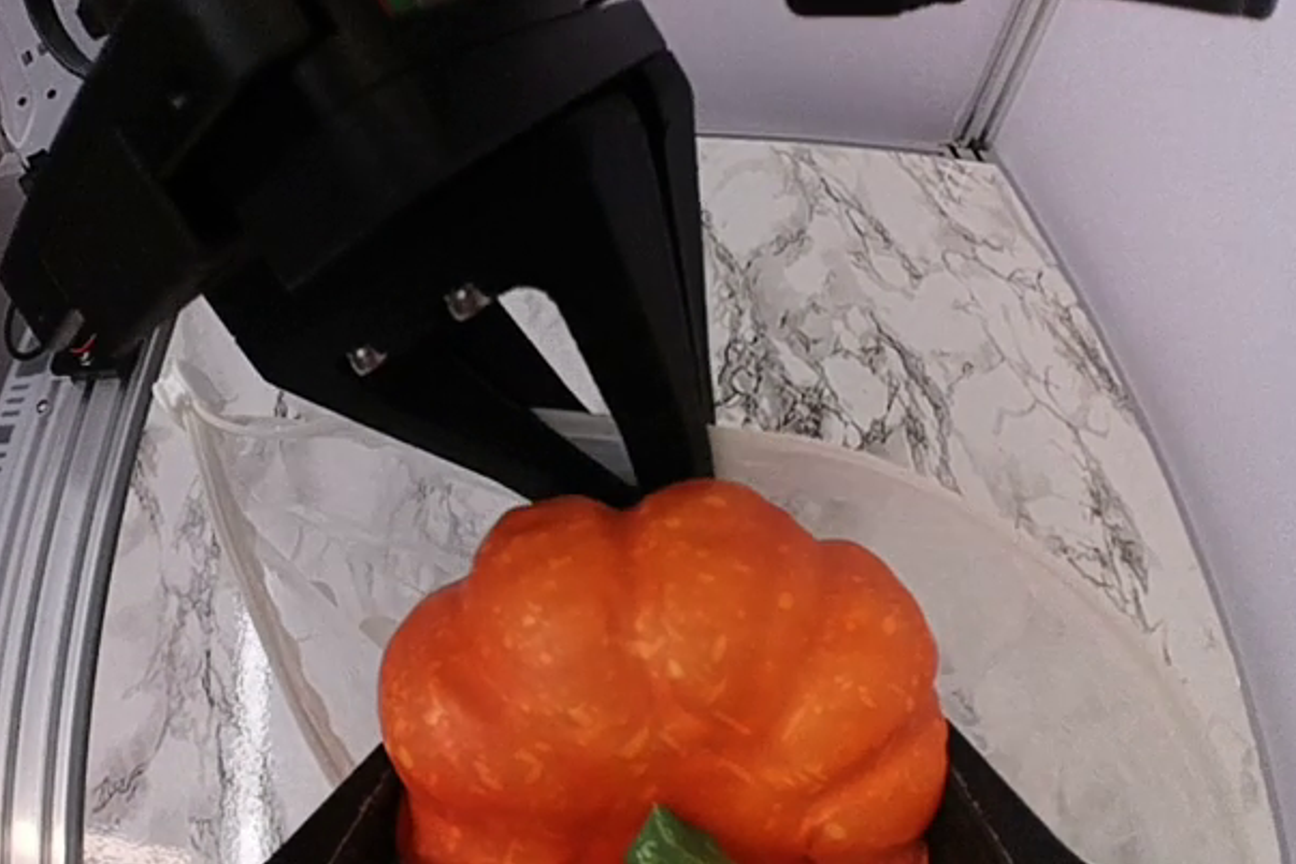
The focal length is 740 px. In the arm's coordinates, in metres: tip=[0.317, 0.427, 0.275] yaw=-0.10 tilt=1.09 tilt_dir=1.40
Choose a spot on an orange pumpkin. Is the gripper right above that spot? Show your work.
Orange pumpkin: at (658, 699)
Spot straight below the gripper: (649, 778)
Gap right in the image ≈ -0.003 m
Gap up in the image ≈ 0.006 m
Image right, in the arm's axes = (cos(yaw), sin(yaw)) = (cos(-0.10), sin(-0.10)) = (0.995, -0.100)
Image up, in the arm's axes = (-sin(yaw), cos(yaw)) = (0.100, 0.995)
Move = gap right × image right + gap up × image up = -0.003 × (0.995, -0.100) + 0.006 × (0.100, 0.995) = (-0.002, 0.006) m
Target = tip + move = (0.317, 0.427) + (-0.002, 0.006) = (0.315, 0.433) m
Length of the move = √((-0.002)² + 0.006²) = 0.006 m
Lined up (within 0.02 m)? 0.006 < 0.02, so yes
